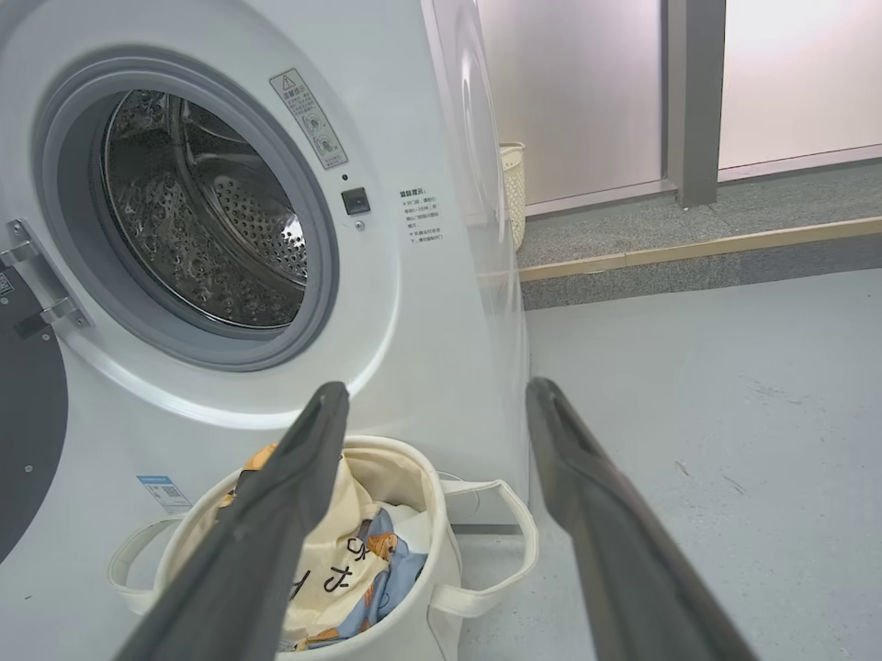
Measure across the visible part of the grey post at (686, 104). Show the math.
Actual size ≈ 14.8 cm
Edges: (663, 104), (721, 104)
Size in the image = 721 - 663 = 58 px
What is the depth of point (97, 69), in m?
0.394
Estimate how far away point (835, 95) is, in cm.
107.4
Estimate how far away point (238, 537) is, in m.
0.069
